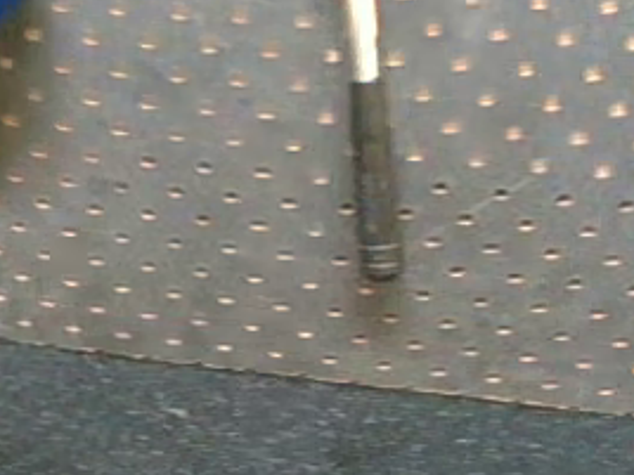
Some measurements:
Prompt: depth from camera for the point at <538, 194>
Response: About 0.345 m from the camera.

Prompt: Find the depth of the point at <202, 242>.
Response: 0.363 m from the camera.

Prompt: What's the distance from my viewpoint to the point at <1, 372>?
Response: Looks like 0.367 m.

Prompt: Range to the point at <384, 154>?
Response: The depth is 0.337 m.

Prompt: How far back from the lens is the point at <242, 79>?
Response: I'd estimate 0.335 m.

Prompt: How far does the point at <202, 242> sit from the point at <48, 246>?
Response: The distance is about 0.077 m.

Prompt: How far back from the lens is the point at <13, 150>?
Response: Estimated at 0.352 m.

